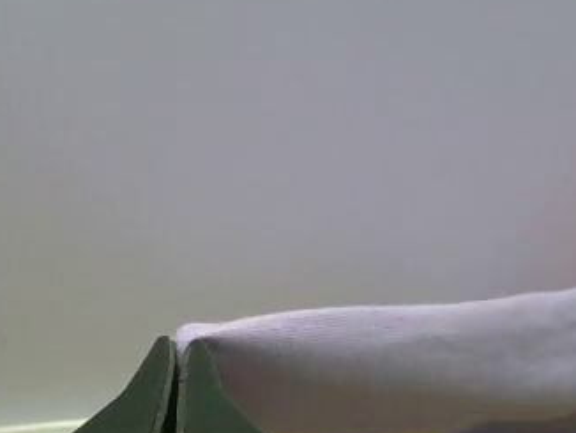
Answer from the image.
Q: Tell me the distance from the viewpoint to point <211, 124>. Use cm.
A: 61.8
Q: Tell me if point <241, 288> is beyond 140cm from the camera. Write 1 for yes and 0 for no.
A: 0
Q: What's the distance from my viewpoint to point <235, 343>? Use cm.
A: 15.3
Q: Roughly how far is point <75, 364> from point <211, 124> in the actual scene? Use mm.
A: 312
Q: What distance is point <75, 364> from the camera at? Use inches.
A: 28.6
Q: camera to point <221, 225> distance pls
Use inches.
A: 26.6
